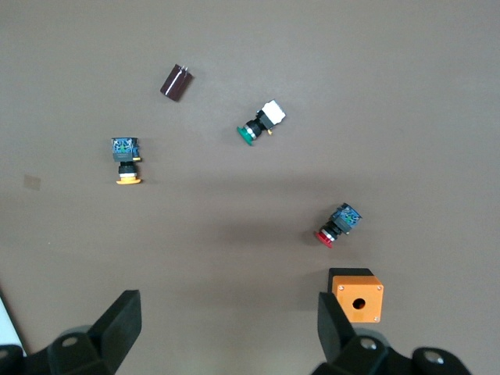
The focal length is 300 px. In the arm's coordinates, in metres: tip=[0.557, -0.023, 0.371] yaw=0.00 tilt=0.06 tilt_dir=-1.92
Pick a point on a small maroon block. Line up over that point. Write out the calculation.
Small maroon block: at (180, 78)
Going straight down, the gripper lands at: (247, 186)
Offset right in the image ≈ -0.106 m
Offset up in the image ≈ 0.180 m
Image right, in the arm's axes = (cos(yaw), sin(yaw)) = (cos(0.00), sin(0.00)) = (1.000, 0.000)
Image up, in the arm's axes = (-sin(yaw), cos(yaw)) = (0.000, 1.000)
Move = offset right × image right + offset up × image up = -0.106 × (1.000, 0.000) + 0.180 × (0.000, 1.000) = (-0.106, 0.180) m
Target = tip + move = (0.557, -0.023) + (-0.106, 0.180) = (0.451, 0.157) m
Length of the move = √((-0.106)² + 0.180²) = 0.209 m
Lined up to begin with (within 0.02 m)? 0.209 ≥ 0.02, so no
